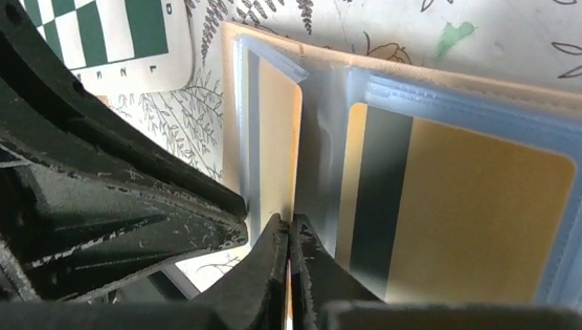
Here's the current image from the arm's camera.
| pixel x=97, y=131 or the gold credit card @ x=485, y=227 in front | The gold credit card @ x=485, y=227. |
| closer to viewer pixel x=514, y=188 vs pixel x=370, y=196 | Pixel x=514, y=188. |
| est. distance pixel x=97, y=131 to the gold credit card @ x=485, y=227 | 5.1 inches. |
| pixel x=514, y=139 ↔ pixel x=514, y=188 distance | 0.5 inches. |
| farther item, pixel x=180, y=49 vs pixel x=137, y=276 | Pixel x=180, y=49. |
